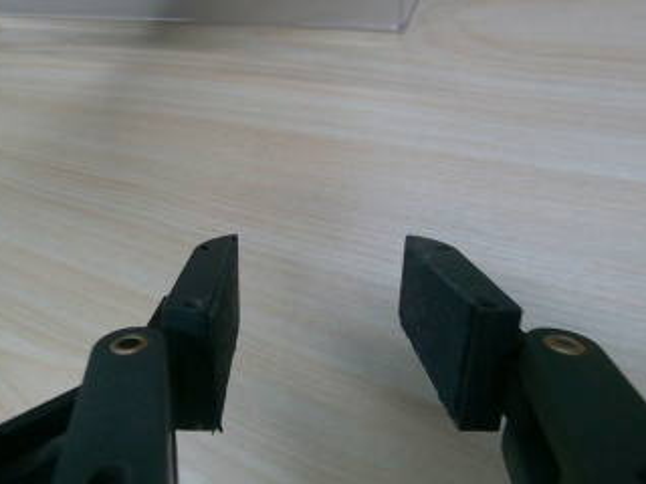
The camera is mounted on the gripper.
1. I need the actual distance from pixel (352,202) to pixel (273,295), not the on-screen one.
1.7 in
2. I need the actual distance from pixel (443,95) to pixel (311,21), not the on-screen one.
2.9 in
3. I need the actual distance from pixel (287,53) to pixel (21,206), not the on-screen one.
5.7 in
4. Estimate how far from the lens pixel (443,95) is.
6.6 in
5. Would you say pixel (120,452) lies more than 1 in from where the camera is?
yes
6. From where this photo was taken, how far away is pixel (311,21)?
7.8 in
